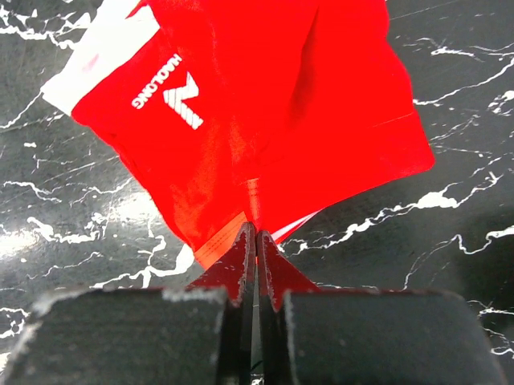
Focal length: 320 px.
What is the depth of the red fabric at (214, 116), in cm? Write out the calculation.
True size ≈ 18.9 cm
Endpoints: (121, 158), (385, 40)
Apparent size = √((385 − 121)² + (158 − 40)²) = 289 px
Distance from the camera = focal length × true size / apparent size = 320 × 18.9 / 289 = 20.9 cm
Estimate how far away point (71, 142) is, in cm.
22.0
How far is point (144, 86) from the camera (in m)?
0.201
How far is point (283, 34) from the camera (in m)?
0.178
